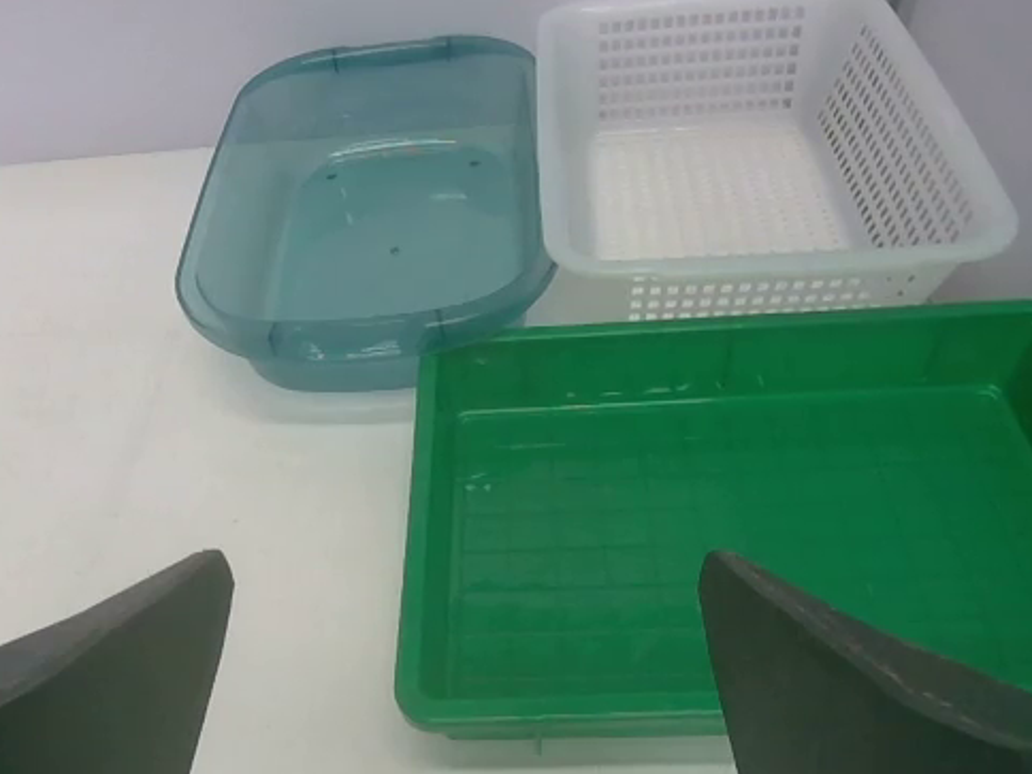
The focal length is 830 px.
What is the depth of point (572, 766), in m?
0.42
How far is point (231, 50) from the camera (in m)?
0.73
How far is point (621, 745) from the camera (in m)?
0.43
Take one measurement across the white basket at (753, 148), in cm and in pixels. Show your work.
True size ≈ 27.8 cm
Edges: (541, 162), (973, 137)
Size in pixels = √((973 − 541)² + (162 − 137)²) = 433 px
